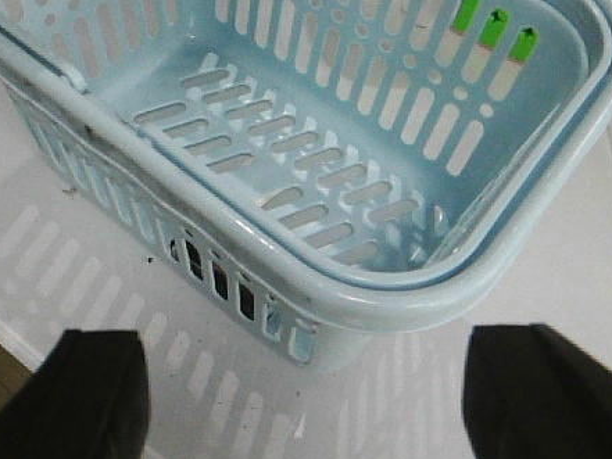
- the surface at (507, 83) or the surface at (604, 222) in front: surface at (507, 83)
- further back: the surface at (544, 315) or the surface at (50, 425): surface at (544, 315)
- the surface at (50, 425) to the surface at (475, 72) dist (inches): 14.5
